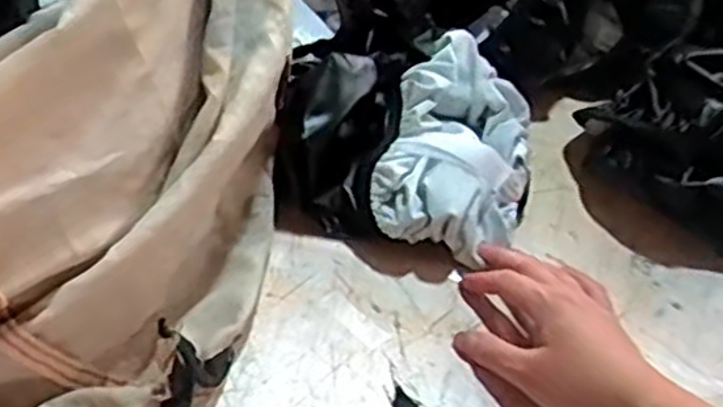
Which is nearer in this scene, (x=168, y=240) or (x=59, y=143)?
(x=59, y=143)

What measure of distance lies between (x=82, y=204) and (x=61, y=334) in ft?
0.254

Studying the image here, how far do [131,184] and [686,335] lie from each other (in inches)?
15.42

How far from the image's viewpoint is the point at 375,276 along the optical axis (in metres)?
0.635

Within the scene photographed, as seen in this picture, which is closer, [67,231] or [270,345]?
[67,231]

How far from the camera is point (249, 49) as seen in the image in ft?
1.932

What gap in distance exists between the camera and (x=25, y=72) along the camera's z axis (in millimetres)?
412

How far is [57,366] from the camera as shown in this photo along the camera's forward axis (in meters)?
0.498

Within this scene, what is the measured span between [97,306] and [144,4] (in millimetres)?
174

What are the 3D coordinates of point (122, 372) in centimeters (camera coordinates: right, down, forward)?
(-15.4, 10.8, 55.3)

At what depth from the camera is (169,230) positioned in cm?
51.7

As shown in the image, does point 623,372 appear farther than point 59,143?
Yes

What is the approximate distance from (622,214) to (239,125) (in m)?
0.308

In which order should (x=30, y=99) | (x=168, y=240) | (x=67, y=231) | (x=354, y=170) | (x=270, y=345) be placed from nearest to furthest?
(x=30, y=99)
(x=67, y=231)
(x=168, y=240)
(x=270, y=345)
(x=354, y=170)

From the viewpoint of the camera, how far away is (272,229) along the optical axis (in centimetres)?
64.8

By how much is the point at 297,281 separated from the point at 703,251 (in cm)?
30.5

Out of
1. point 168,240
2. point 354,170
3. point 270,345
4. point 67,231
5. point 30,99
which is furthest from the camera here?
point 354,170

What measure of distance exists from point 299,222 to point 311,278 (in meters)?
0.050

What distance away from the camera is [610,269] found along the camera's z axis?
0.655m

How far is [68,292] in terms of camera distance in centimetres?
47.9

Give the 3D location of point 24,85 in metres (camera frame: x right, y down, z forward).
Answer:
(-0.163, -0.057, 0.416)

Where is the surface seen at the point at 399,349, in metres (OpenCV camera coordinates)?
(0.026, 0.099, 0.583)

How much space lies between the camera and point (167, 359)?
0.496 m
